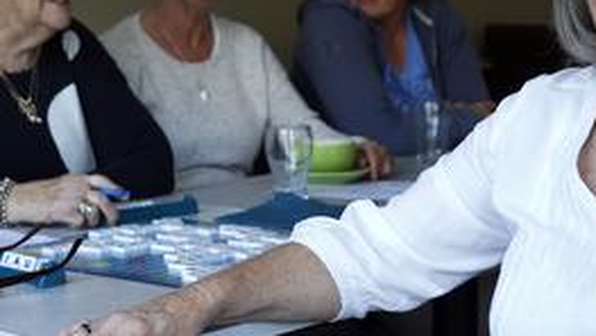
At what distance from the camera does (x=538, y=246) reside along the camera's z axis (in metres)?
1.40

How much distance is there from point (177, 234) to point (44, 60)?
0.62 metres

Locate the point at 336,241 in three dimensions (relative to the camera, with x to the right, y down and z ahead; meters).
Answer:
(0.05, 0.09, 1.57)

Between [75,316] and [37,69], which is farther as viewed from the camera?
[37,69]

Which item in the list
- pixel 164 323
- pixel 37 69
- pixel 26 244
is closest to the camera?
pixel 164 323

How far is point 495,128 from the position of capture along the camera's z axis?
1.54m

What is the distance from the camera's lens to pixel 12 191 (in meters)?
2.01

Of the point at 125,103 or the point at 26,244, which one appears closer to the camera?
the point at 26,244

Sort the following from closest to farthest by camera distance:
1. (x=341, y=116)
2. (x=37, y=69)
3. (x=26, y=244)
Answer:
(x=26, y=244), (x=37, y=69), (x=341, y=116)

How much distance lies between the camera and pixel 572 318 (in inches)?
51.4

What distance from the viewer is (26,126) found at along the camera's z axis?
2.27 meters

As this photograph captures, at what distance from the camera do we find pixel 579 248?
53.4 inches

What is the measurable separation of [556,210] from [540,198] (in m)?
0.03

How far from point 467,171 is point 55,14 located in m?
1.04

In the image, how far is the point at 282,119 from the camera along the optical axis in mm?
3099

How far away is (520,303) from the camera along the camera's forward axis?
137cm

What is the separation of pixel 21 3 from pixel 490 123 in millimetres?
1054

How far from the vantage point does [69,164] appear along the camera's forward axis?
2.37m

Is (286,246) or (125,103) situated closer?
(286,246)

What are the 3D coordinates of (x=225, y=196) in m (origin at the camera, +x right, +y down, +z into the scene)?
(-0.13, 0.05, 2.41)

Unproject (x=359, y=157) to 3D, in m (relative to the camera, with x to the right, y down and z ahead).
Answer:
(0.12, -0.02, 2.64)

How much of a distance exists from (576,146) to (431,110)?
1.40 meters

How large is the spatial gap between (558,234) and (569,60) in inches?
11.3
